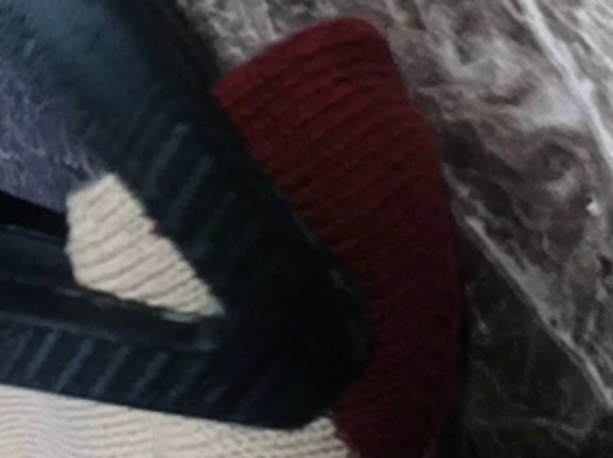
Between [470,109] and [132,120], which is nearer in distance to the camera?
[132,120]

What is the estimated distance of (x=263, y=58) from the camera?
0.218 feet

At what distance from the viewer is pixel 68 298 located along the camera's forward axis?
0.213 ft

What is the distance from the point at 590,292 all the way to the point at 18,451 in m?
0.113

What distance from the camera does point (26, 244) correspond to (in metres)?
0.075

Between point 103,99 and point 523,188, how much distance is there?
0.050 m

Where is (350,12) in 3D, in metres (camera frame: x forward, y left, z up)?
(0.085, -0.006, 0.029)

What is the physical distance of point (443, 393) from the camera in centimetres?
8.0

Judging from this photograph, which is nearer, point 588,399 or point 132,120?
point 132,120

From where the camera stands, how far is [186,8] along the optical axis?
3.88 inches

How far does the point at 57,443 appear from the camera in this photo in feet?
0.380

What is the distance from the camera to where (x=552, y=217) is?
0.077m

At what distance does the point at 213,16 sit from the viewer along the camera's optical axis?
0.316 ft

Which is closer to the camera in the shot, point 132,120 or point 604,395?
point 132,120

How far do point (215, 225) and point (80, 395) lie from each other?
0.023 m

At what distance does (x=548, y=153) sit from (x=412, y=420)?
36 mm

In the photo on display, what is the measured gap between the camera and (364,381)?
74mm

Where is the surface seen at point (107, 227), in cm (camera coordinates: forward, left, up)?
(6.7, 2.1, 0.0)

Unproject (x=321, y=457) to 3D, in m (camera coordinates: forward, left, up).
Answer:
(0.073, -0.002, -0.026)

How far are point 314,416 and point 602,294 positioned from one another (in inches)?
1.46

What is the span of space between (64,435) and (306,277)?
74 millimetres
